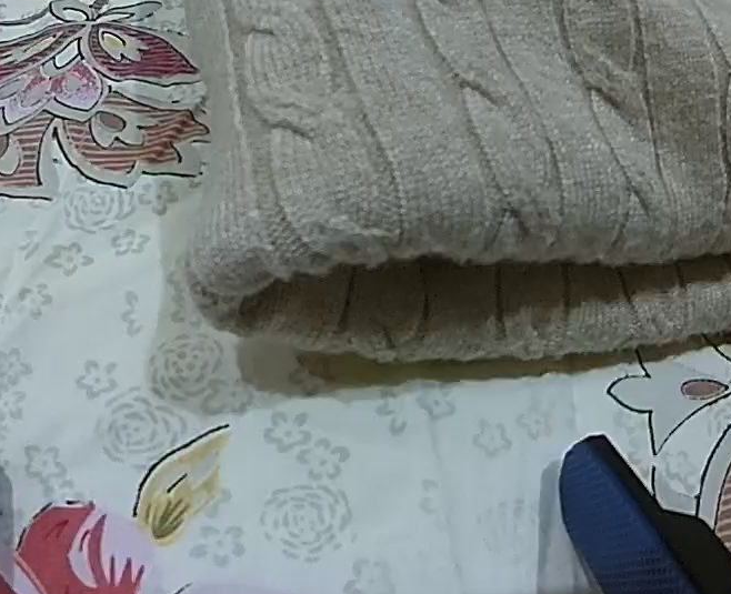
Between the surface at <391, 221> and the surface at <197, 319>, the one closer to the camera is the surface at <391, 221>.
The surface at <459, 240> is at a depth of 0.093 meters.
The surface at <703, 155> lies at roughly 0.106 meters from the camera.
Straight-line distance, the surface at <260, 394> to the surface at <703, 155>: 0.086 meters.
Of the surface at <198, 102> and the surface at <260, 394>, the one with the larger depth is the surface at <198, 102>.
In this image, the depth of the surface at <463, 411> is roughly 0.114 meters.
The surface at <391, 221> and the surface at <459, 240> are 0.011 meters apart.
